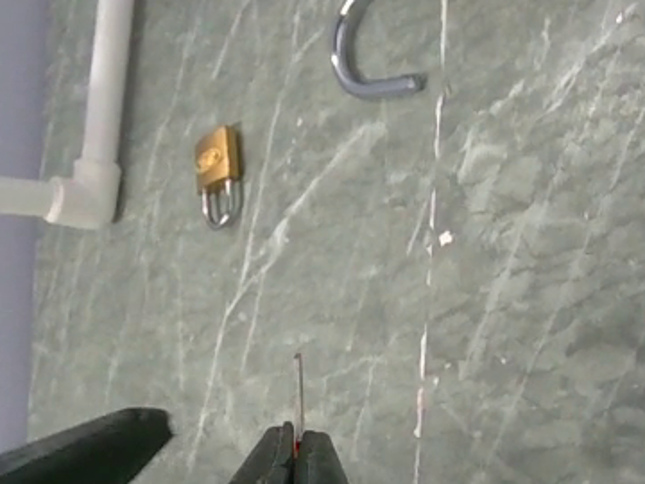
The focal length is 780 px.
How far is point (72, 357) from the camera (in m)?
0.649
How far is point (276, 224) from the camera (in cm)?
42.8
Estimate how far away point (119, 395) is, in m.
0.577
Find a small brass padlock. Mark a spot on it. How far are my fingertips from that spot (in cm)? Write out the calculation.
Where the fingertips would meet: pixel (297, 445), depth ≈ 14.9 cm
Small brass padlock: pixel (221, 198), depth ≈ 47.3 cm
Forward = object depth - fingertip depth = 47.3 - 14.9 = 32.4 cm
Right of the fingertips ≈ -5.9 cm
Down from the fingertips ≈ -11.0 cm
Total distance = √(forward² + right² + down²) = √(32.4² + (-5.9)² + (-11.0)²) = 34.7 cm
